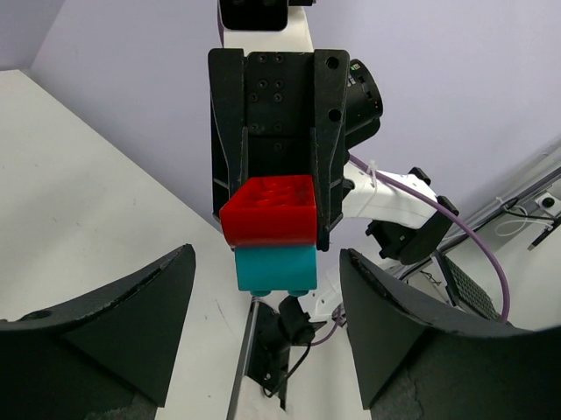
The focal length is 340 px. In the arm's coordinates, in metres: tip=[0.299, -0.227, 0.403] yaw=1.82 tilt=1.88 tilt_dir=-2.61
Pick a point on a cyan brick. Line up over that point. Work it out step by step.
Cyan brick: pixel (276, 267)
Spot straight below the gripper: below the image
Offset right in the image ≈ -0.001 m
Offset up in the image ≈ -0.020 m, after correcting for the viewing angle (in raw pixels, the point is above the landing spot)
Image right, in the arm's axes = (cos(yaw), sin(yaw)) = (cos(1.82), sin(1.82)) = (-0.247, 0.969)
Image up, in the arm's axes = (-sin(yaw), cos(yaw)) = (-0.969, -0.247)
Move = offset right × image right + offset up × image up = -0.001 × (-0.247, 0.969) + (-0.020) × (-0.969, -0.247) = (0.020, 0.004) m
Goal = tip + move = (0.299, -0.227) + (0.020, 0.004) = (0.319, -0.223) m
Distance to move = √(0.020² + 0.004²) = 0.02040 m
Lined up to begin with (within 0.02 m)? 0.02040 ≥ 0.02, so no
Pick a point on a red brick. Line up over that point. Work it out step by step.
Red brick: pixel (267, 210)
Spot straight below the gripper: below the image
Offset right in the image ≈ -0.020 m
Offset up in the image ≈ -0.025 m, after correcting for the viewing angle (in raw pixels, the point is above the landing spot)
Image right, in the arm's axes = (cos(yaw), sin(yaw)) = (cos(1.82), sin(1.82)) = (-0.247, 0.969)
Image up, in the arm's axes = (-sin(yaw), cos(yaw)) = (-0.969, -0.247)
Move = offset right × image right + offset up × image up = -0.020 × (-0.247, 0.969) + (-0.025) × (-0.969, -0.247) = (0.029, -0.013) m
Goal = tip + move = (0.299, -0.227) + (0.029, -0.013) = (0.328, -0.240) m
Distance to move = √(0.029² + (-0.013)²) = 0.032 m
Lined up to begin with (within 0.02 m)? 0.032 ≥ 0.02, so no
